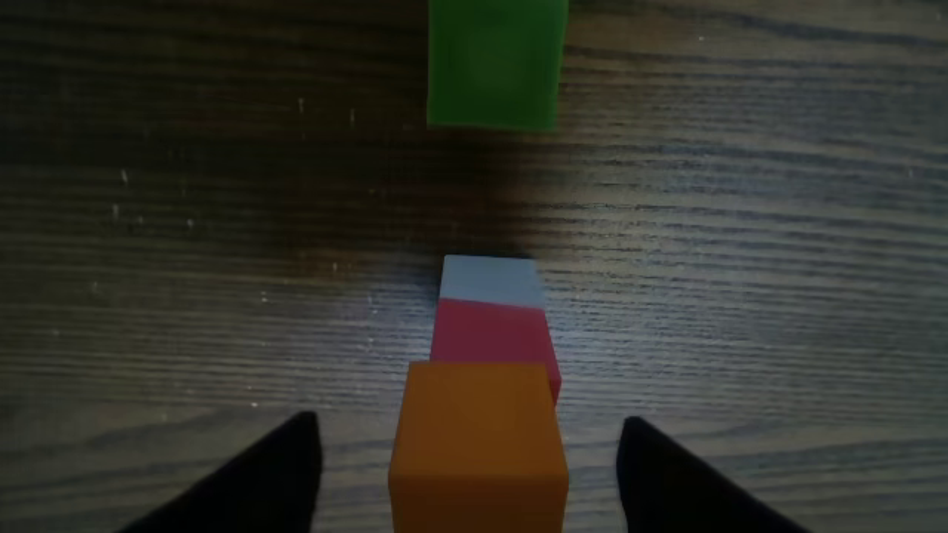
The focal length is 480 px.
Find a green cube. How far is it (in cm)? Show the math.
Location: (495, 45)
Edges: (430, 63), (561, 65)
Apparent span = sqrt((561 - 430)**2 + (65 - 63)**2) = 131 px
Real span ~ 2.5 cm
Distance = focal length * real span / apparent span = 480 * 2.5 / 131 = 9.2 cm
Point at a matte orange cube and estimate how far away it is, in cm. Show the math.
Location: (479, 475)
Edges: (394, 447), (562, 447)
Apparent span = 562 - 394 = 168 px
Real span ~ 2.6 cm
Distance = focal length * real span / apparent span = 480 * 2.6 / 168 = 7.4 cm
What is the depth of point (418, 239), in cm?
13.6
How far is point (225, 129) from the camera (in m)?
0.12
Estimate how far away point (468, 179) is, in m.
0.13
